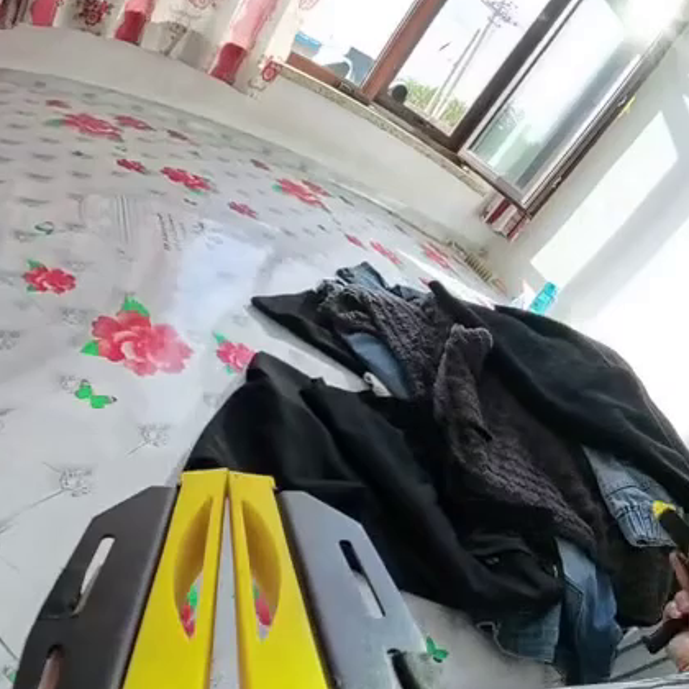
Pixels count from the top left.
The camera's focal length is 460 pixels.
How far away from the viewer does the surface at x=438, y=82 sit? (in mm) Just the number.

2380

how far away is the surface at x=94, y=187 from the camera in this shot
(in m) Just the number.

0.906

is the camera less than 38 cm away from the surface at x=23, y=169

No.

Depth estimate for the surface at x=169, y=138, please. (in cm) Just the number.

146.6

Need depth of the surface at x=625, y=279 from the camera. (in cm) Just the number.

214.9

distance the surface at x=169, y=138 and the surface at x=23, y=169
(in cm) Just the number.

72.4

